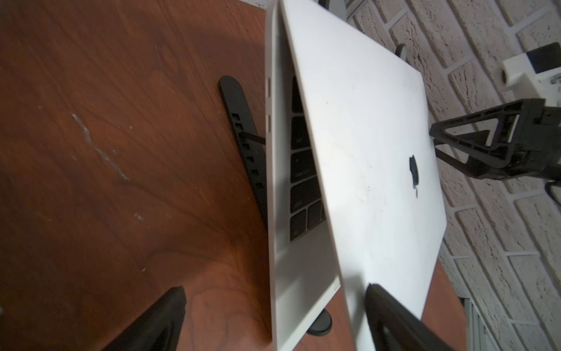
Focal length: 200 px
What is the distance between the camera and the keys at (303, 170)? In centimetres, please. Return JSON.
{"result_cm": 12.2}

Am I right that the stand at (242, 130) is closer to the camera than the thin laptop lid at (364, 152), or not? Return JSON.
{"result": false}

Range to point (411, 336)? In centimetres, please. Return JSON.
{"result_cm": 6.3}

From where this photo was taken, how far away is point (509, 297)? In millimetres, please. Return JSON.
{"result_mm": 436}

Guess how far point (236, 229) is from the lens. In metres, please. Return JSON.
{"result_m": 0.174}

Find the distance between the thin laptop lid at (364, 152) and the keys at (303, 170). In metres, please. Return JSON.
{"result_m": 0.036}

